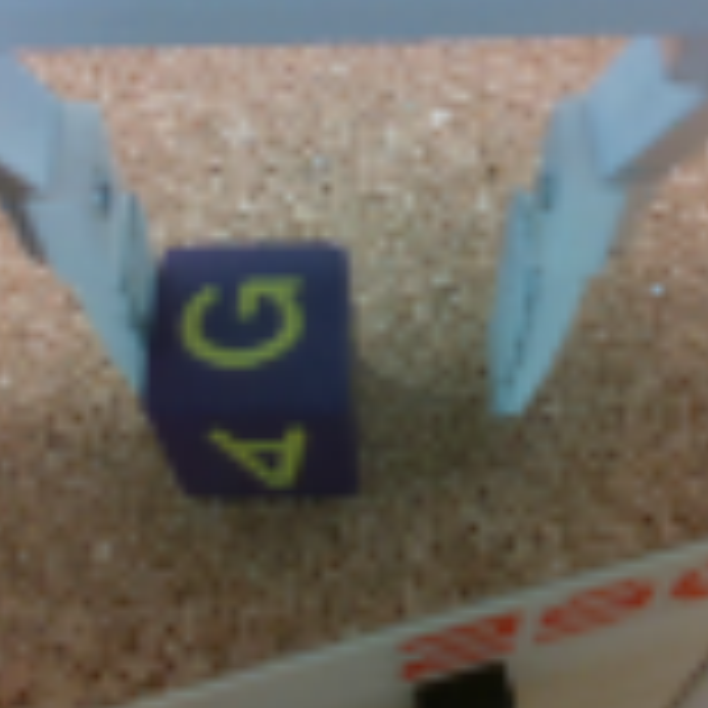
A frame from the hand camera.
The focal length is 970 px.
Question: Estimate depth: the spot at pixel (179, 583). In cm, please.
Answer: It's about 18.1 cm away.

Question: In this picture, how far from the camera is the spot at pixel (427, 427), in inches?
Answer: It's 7.6 in away.

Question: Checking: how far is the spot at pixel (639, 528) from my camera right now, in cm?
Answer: It's roughly 17.9 cm from the lens.

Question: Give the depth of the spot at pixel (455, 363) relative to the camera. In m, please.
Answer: Looks like 0.201 m.

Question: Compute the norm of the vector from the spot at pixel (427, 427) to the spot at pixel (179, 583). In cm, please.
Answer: Just about 5.6 cm.

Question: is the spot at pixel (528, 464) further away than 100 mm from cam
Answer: yes

